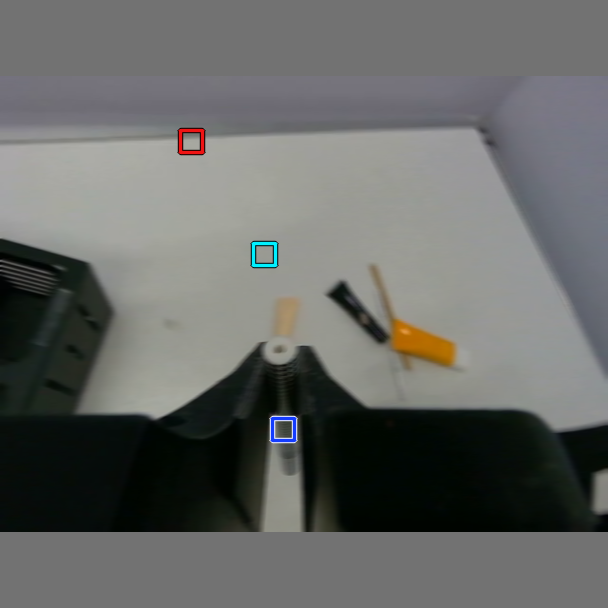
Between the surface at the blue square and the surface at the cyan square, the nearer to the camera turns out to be the surface at the blue square.
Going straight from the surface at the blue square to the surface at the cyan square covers 35.7 cm.
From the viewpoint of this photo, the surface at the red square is 50.7 cm away.
